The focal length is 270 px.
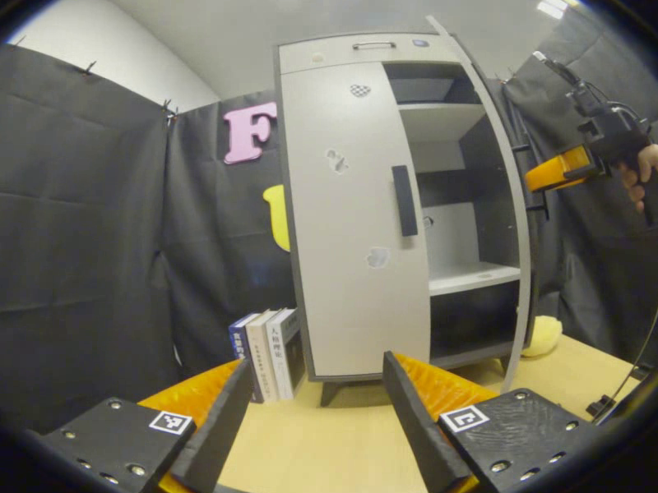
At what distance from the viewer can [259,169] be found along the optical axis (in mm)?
1073

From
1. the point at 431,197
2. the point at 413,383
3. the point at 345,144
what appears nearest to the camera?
the point at 413,383

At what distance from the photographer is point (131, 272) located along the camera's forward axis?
83.1 centimetres

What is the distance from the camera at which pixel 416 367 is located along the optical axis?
12.6 cm

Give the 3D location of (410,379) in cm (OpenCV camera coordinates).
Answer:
(4.2, 7.7, 11.4)

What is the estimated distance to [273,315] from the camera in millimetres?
730

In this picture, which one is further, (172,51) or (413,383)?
(172,51)

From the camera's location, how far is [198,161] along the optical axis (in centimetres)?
107.4

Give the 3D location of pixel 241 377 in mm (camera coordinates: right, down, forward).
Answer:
(-47, 84, 125)

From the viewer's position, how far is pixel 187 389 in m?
0.10

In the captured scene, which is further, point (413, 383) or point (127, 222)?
point (127, 222)

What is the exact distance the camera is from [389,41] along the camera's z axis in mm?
477

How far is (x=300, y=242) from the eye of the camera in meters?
0.53

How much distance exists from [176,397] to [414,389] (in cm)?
11.1

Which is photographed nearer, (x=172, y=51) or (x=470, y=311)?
(x=470, y=311)

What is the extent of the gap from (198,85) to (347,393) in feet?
9.38

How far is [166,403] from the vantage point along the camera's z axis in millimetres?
81

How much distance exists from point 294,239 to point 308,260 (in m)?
0.06

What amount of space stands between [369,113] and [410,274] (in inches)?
15.55

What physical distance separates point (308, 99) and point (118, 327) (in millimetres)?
1070

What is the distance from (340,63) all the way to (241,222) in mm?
804

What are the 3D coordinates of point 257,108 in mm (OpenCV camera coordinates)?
(-343, -763, 1080)

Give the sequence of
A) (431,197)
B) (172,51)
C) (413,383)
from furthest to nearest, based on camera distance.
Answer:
(172,51), (431,197), (413,383)
